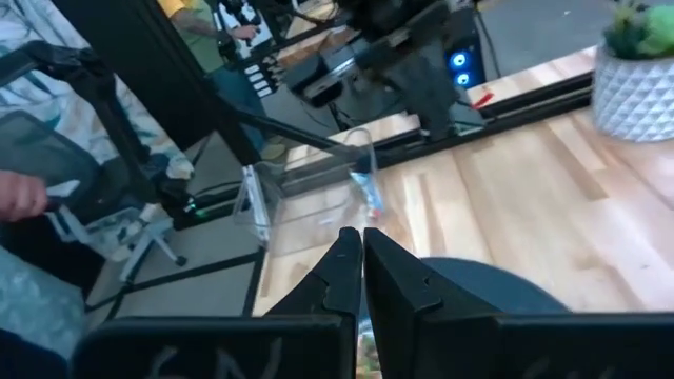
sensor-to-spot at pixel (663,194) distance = 0.43 metres.
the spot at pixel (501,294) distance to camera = 0.41 metres.
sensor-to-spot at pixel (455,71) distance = 1.96 metres.
